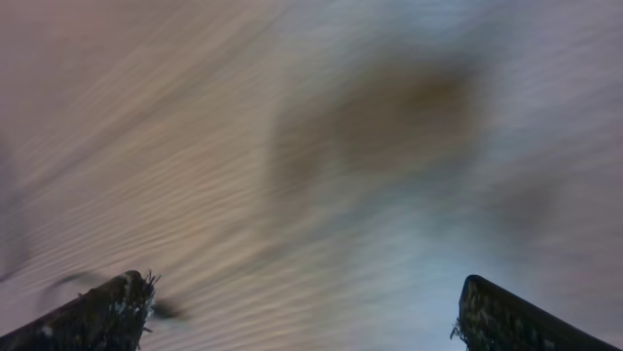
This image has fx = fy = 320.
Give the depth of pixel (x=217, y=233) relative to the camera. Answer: 8.3in
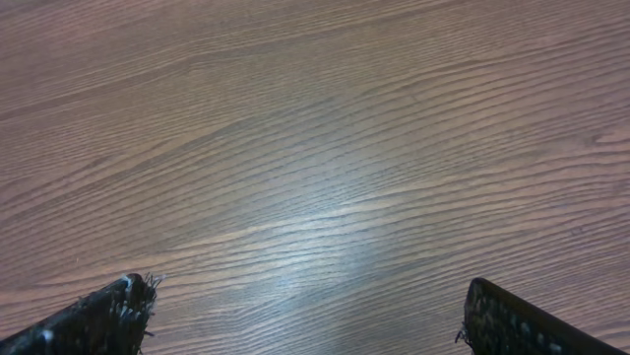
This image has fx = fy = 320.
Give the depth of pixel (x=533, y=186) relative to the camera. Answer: 12.4in
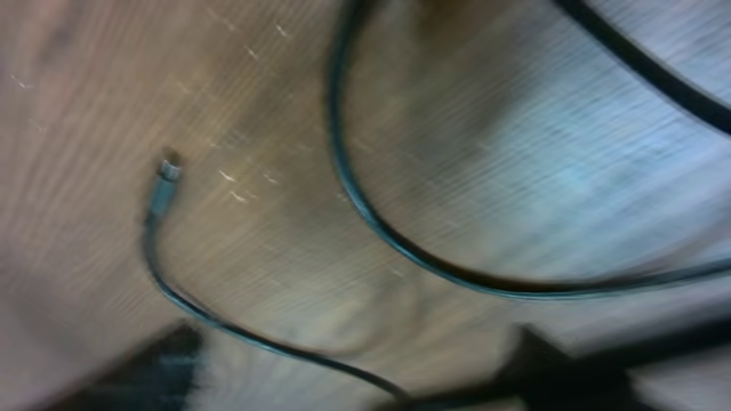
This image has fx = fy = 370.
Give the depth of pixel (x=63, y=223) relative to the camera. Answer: 7.8in
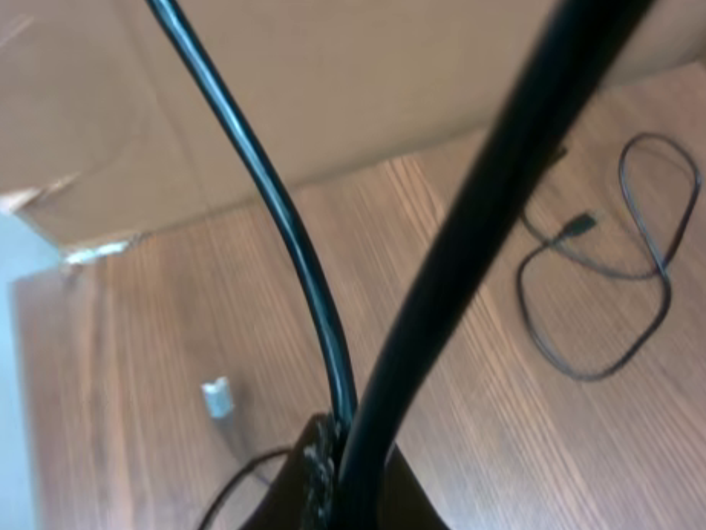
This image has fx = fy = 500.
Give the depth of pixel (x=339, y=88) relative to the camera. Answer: 16.9in
